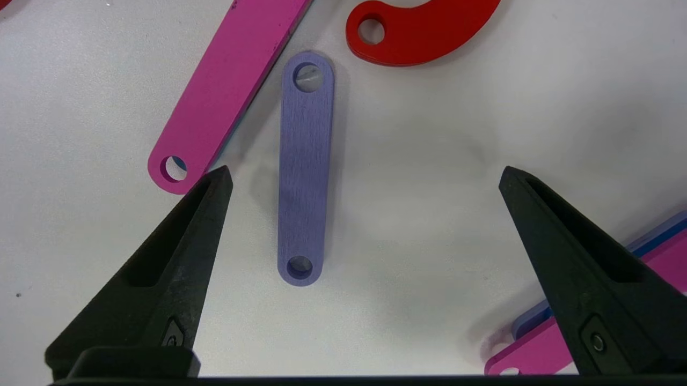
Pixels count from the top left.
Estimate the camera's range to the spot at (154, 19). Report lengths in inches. 5 in.
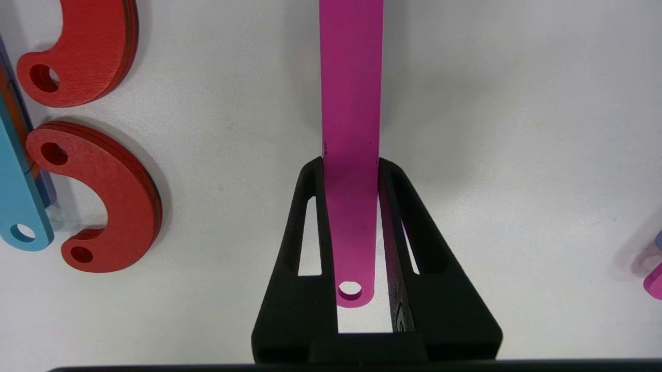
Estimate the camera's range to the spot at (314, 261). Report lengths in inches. 6 in.
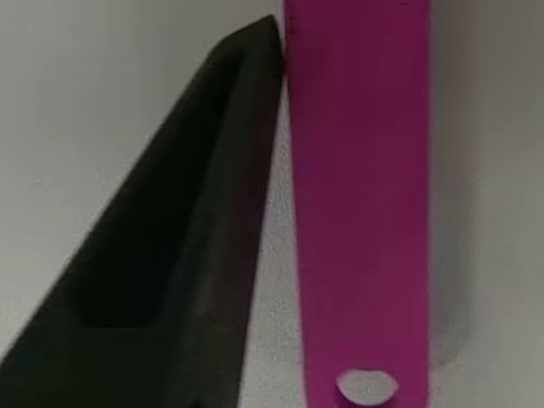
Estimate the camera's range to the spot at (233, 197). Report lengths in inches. 4 in.
